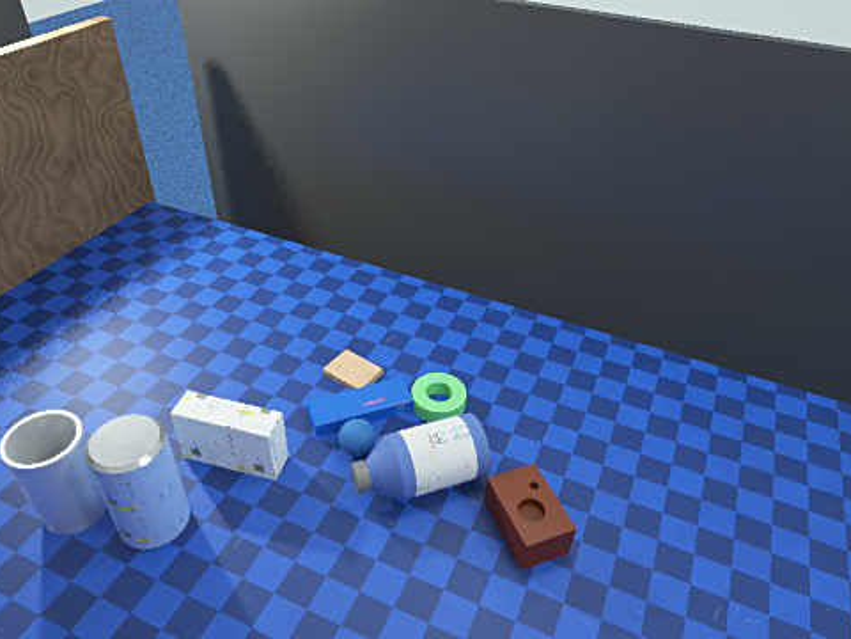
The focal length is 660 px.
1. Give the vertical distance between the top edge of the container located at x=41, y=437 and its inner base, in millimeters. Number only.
99
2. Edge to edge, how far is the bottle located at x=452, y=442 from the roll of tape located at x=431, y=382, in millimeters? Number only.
32
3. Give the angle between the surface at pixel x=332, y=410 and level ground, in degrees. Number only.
1
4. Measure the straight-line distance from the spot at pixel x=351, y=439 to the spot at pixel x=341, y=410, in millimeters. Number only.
57
